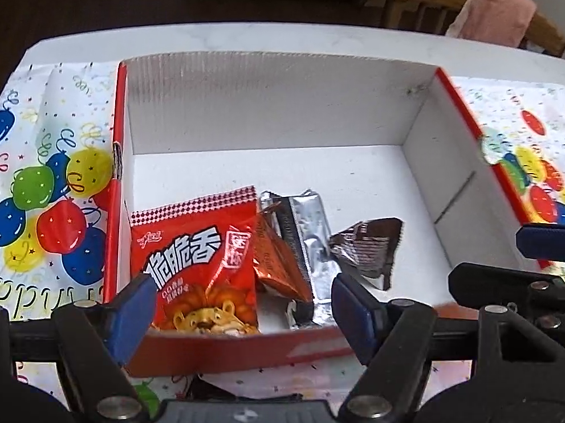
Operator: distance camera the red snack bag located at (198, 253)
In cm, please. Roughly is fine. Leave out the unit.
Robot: 25
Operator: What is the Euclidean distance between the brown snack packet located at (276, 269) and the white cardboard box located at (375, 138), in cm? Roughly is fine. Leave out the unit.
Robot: 21
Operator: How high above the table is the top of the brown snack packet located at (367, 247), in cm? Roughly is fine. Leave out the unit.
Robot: 5
